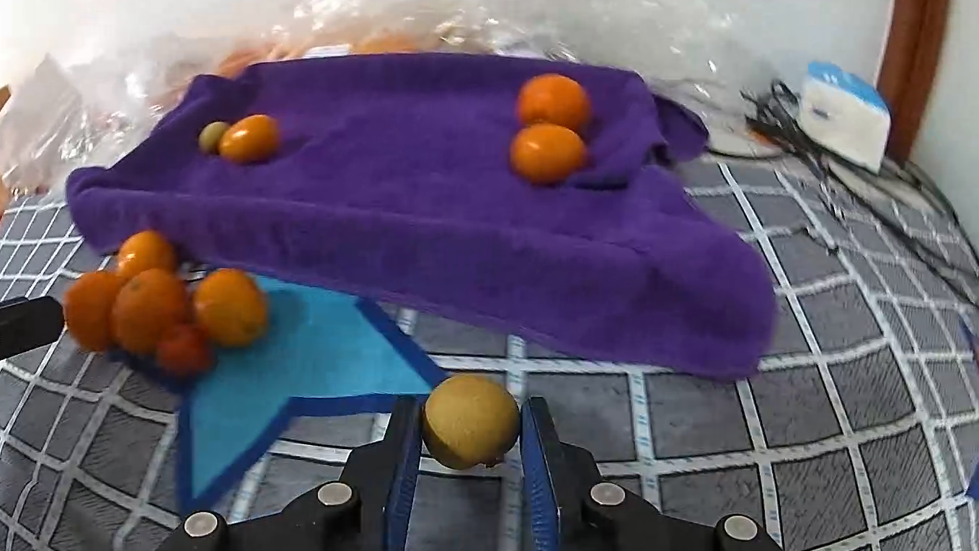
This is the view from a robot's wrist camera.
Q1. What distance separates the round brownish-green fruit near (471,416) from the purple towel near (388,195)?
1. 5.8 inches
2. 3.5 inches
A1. 1

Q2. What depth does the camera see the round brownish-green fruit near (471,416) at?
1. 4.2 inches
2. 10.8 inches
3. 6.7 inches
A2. 1

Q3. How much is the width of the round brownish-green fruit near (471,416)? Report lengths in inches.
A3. 1.0 inches

